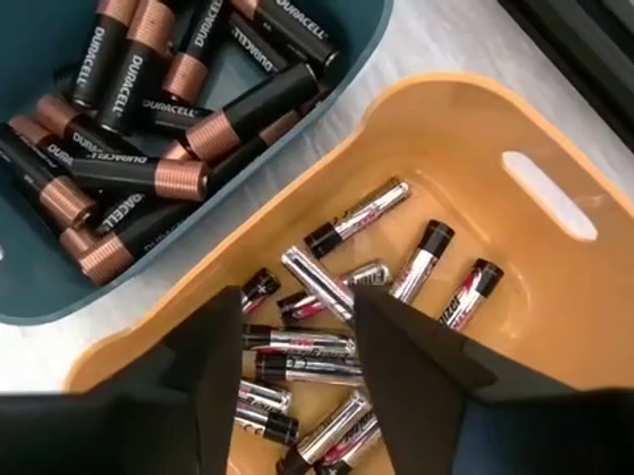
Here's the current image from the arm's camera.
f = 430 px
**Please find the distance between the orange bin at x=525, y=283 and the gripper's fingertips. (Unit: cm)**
8.7 cm

